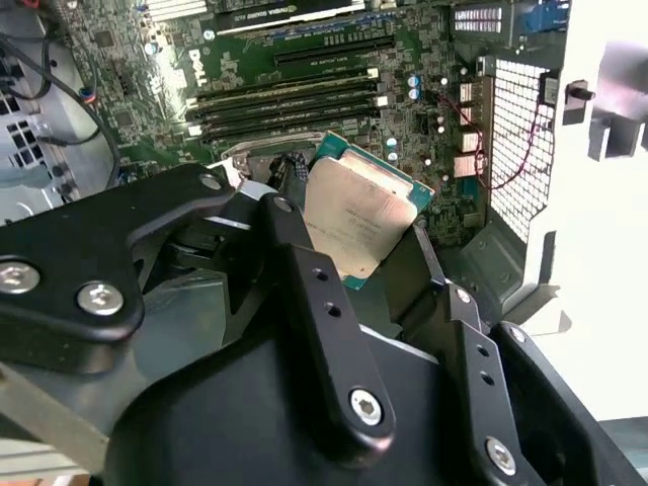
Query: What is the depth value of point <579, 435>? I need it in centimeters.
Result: Close to 8.7 cm.
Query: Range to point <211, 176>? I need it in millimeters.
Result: Somewhere near 109 mm.
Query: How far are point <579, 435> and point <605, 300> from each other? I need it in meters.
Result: Roughly 0.436 m in a straight line.
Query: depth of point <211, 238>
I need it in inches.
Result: 4.1 in.
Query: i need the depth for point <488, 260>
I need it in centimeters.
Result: Close to 29.5 cm.
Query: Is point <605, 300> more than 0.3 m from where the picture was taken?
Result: yes
